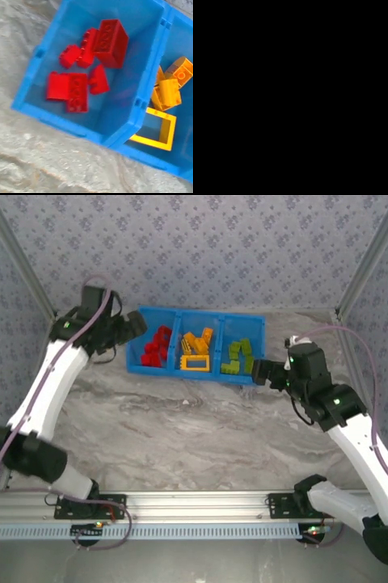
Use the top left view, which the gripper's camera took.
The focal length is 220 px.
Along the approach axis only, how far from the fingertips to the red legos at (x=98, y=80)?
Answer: about 272 mm
